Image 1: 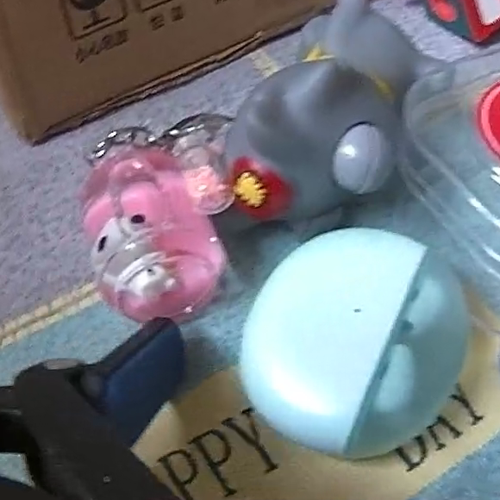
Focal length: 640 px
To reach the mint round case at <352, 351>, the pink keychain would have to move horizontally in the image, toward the right.
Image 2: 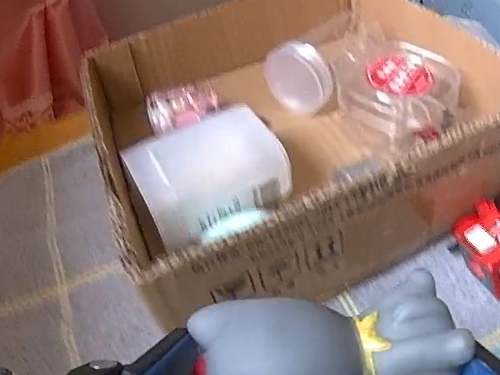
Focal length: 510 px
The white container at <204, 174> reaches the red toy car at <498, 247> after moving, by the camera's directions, 15.6 cm to the right, 3.9 cm down and 1.4 cm back.
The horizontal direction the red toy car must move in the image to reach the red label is left.
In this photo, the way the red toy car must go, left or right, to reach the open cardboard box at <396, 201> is left.
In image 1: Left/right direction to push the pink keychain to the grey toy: right.
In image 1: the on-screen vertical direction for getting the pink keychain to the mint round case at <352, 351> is down
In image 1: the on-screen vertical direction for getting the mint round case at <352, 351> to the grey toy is up
